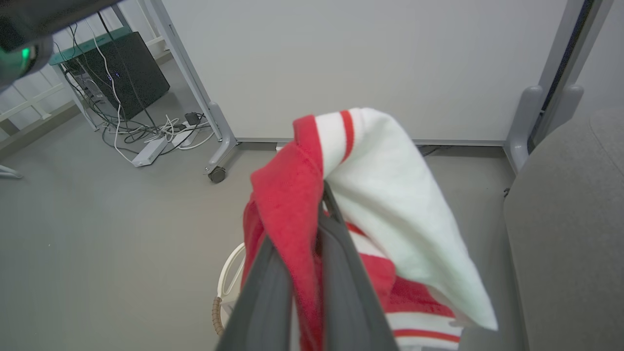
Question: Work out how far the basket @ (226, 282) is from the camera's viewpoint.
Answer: 44.8 cm

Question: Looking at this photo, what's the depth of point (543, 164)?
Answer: 34.6 cm

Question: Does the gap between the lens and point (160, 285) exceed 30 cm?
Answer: yes

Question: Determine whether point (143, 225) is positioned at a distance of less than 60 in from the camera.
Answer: yes

